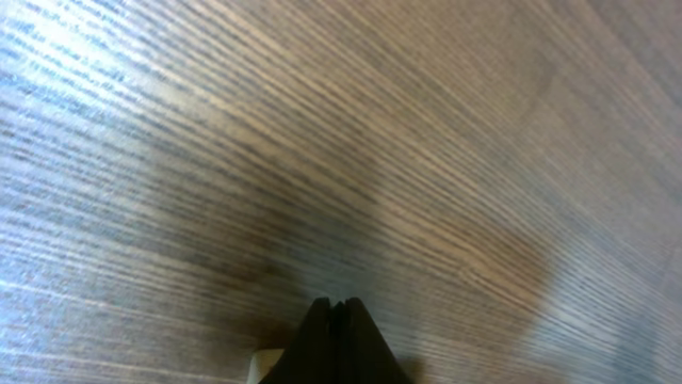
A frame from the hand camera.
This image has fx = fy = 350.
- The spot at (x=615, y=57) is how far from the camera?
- Along the camera's viewing axis, the spot at (x=615, y=57) is 16.4 cm out.
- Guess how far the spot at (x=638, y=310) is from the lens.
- The spot at (x=638, y=310) lies at roughly 21.1 cm from the camera.
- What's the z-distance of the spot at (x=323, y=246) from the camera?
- The picture puts the spot at (x=323, y=246) at a depth of 11.6 cm.
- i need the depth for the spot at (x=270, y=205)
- The estimated depth of the spot at (x=270, y=205) from the camera is 10.7 cm.
